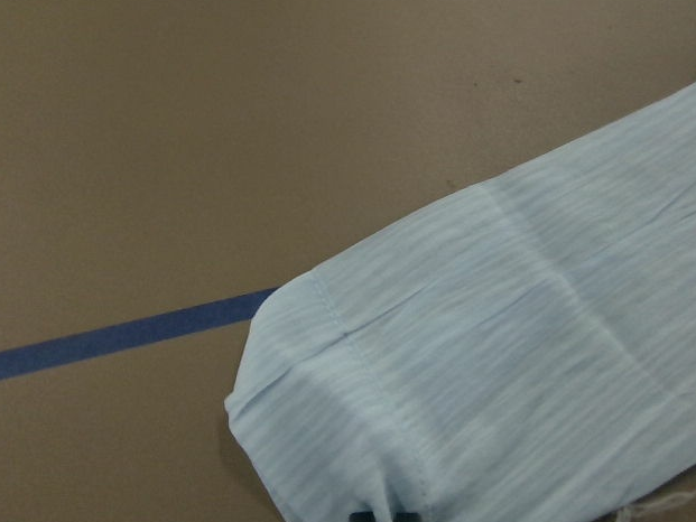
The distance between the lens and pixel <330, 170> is 218 mm.
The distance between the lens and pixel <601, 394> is 179 mm.
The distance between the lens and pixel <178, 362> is 178 mm.
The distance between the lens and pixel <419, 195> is 214 mm.
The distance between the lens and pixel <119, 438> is 166 mm.
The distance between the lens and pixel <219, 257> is 197 mm.
